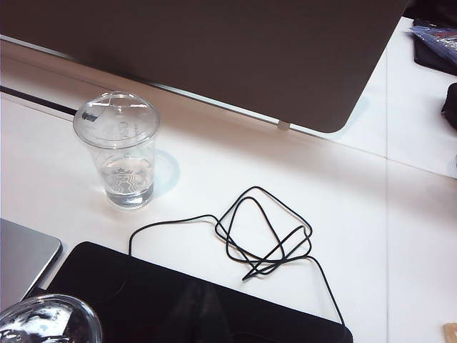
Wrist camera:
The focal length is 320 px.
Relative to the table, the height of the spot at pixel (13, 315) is 109 millimetres.
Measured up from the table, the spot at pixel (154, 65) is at 63 millimetres.
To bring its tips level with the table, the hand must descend 313 millimetres.
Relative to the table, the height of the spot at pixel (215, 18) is 185 millimetres.
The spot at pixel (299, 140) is 0 millimetres above the table.
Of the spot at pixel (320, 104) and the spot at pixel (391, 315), the spot at pixel (320, 104) is higher.
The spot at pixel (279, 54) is 158 millimetres above the table.
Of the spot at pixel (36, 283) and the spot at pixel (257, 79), the spot at pixel (257, 79) is higher.
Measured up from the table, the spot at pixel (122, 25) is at 126 millimetres.
